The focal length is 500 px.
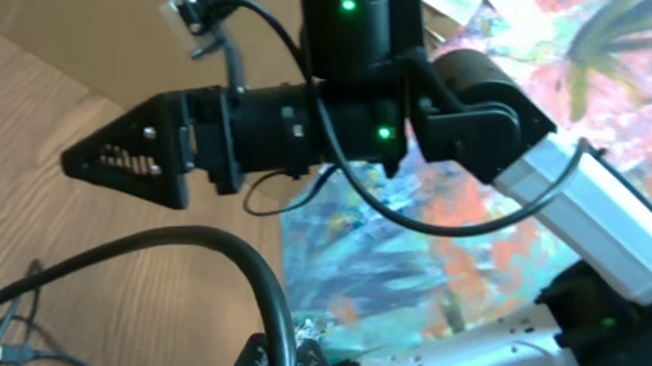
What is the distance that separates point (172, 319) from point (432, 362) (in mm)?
332

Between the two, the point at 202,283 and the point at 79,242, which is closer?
the point at 79,242

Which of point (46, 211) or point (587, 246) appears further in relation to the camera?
point (46, 211)

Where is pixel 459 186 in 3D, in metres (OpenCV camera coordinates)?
(0.283, 0.007, 1.076)

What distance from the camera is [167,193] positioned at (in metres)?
0.28

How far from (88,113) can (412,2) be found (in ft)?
2.20

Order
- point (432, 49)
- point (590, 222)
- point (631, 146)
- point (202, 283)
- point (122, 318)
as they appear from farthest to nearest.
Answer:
point (631, 146), point (432, 49), point (202, 283), point (122, 318), point (590, 222)

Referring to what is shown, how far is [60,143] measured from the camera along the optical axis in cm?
69.9

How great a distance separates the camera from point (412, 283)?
1211 mm

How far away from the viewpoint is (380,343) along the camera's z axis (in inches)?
52.14

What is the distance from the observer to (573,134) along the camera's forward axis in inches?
39.70

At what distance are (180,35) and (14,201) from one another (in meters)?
0.40

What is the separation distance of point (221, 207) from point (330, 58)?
615 millimetres

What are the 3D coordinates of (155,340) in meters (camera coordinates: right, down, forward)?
(-0.204, 0.189, 0.577)

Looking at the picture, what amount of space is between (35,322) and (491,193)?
2.956 feet

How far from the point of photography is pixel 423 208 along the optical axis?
110.2cm

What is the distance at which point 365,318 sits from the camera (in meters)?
1.26

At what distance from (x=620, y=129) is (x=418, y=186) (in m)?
0.41

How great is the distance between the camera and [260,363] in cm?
7.8

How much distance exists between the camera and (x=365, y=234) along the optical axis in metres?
1.11

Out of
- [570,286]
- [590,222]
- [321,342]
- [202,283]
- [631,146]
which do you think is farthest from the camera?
[321,342]

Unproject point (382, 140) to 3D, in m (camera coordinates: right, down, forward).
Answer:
(0.035, -0.027, 0.321)
